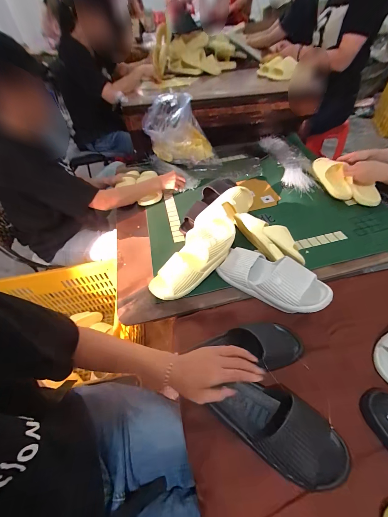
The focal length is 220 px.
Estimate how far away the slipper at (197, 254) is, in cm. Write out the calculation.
Opposite edges: (155, 297), (231, 221)
Physical size across the view ≈ 30.3 cm
Apparent size = sqrt((231 - 155)^2 + (297 - 221)^2) = 107 px
Depth = focal length * physical size / apparent size = 220 * 30.3 / 107 = 62.3 cm
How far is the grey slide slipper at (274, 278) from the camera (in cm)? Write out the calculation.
Opposite edges: (227, 255), (328, 305)
Physical size across the view ≈ 29.6 cm
Apparent size = sqrt((328 - 227)^2 + (305 - 255)^2) = 113 px
Depth = focal length * physical size / apparent size = 220 * 29.6 / 113 = 57.6 cm
